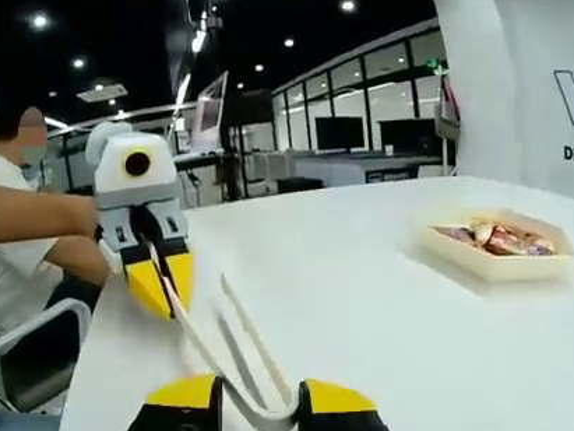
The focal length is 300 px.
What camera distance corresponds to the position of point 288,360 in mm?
165

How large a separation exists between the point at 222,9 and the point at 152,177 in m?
3.687

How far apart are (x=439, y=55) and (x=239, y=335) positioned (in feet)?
12.982

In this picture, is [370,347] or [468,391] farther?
[370,347]

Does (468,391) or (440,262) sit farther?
(440,262)

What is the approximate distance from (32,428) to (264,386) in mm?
354

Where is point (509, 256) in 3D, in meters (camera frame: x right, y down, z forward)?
(0.195, 0.029, 0.203)

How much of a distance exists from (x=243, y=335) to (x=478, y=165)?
8.838 ft

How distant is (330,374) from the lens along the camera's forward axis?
0.150m

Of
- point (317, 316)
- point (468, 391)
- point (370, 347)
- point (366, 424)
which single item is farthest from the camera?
point (317, 316)

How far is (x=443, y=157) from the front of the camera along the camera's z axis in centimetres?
242.1

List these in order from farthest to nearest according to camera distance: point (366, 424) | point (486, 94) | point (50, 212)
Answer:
point (486, 94)
point (50, 212)
point (366, 424)

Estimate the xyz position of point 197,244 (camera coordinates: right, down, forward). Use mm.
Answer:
(-126, 40, 406)

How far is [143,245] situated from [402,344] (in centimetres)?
20.5

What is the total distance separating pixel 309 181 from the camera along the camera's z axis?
9.158 feet

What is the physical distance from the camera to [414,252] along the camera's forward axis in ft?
1.055

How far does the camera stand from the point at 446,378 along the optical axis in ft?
0.433

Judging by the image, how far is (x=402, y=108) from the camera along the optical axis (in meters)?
3.664

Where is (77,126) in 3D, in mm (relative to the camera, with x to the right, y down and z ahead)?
(-3763, -1771, 4279)

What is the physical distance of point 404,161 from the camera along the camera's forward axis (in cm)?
225.8

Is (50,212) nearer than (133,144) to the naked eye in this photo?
No

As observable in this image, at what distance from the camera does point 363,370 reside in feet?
0.496

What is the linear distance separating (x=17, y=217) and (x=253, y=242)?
31.1cm
